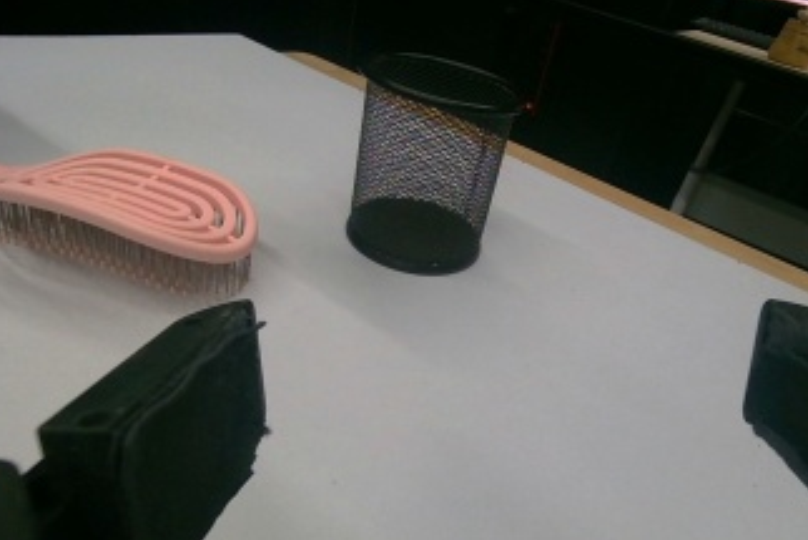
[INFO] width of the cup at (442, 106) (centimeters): 7.5
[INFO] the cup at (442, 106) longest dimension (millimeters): 125
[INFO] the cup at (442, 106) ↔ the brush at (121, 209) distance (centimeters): 14.7
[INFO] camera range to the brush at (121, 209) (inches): 9.1
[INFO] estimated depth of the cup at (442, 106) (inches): 9.9
